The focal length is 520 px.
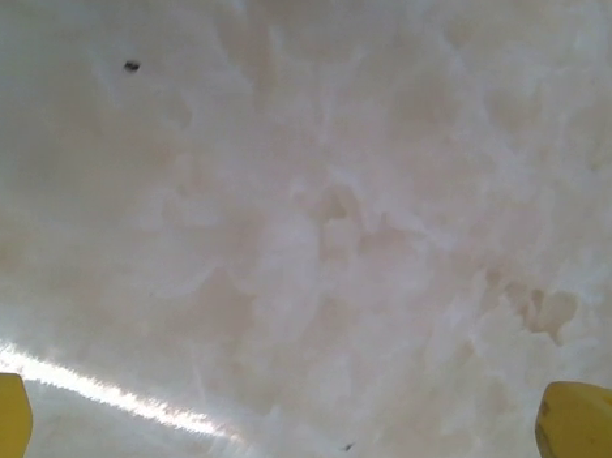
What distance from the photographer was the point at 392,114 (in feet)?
0.634

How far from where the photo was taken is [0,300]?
147 millimetres

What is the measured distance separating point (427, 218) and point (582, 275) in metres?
0.116

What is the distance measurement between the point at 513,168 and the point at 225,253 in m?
0.136

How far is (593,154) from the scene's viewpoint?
0.830 feet

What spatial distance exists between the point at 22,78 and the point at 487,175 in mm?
180

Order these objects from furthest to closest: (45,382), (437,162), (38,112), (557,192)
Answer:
1. (557,192)
2. (437,162)
3. (45,382)
4. (38,112)

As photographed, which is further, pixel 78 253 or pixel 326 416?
pixel 326 416

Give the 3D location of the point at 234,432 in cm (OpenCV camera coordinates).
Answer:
(-2.8, 7.9, 19.9)

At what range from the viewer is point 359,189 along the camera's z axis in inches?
7.70

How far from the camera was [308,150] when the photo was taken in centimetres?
18.1

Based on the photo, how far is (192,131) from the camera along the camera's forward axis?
0.160 metres

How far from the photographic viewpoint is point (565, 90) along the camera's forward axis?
233 millimetres

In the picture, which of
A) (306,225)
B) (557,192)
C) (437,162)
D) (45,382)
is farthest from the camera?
(557,192)

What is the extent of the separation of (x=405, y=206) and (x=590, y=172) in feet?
0.367

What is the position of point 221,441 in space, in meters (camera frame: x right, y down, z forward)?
(-0.033, 0.082, 0.197)

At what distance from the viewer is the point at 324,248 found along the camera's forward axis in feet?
0.640

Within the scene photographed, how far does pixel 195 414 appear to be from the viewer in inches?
7.41

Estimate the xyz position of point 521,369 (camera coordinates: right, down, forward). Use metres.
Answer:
(0.111, 0.073, 0.273)

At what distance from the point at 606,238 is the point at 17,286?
275 mm

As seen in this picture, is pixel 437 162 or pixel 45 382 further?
pixel 437 162

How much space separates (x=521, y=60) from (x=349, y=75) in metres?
0.084

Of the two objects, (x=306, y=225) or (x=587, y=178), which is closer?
(x=306, y=225)
